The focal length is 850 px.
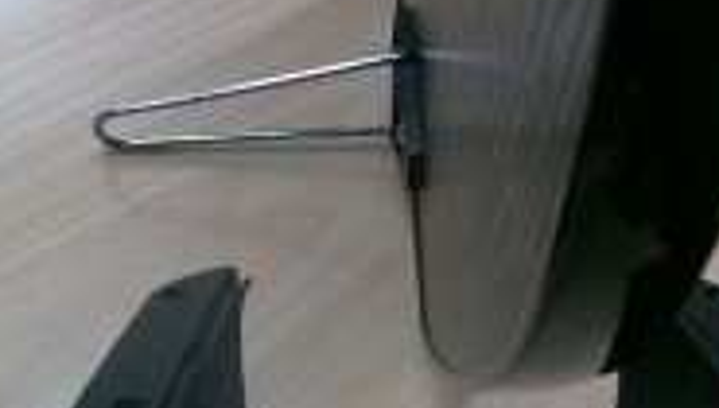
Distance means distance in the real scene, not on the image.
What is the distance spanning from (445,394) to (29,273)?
9.1cm

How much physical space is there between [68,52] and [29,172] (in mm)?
38

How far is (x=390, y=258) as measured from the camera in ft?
0.634

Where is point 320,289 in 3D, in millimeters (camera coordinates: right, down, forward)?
(-9, 19, 185)

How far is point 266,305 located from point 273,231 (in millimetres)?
19

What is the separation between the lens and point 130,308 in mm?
174

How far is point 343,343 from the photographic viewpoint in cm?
17.8

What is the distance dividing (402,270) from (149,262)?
5.6cm

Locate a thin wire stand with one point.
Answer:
(250, 106)

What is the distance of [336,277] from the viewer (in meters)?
0.188

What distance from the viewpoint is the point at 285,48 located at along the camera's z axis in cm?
22.6

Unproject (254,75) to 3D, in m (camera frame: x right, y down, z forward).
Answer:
(-0.027, -0.032, 0.219)

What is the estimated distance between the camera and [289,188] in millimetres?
200

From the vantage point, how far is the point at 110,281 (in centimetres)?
17.7

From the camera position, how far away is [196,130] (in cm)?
20.5
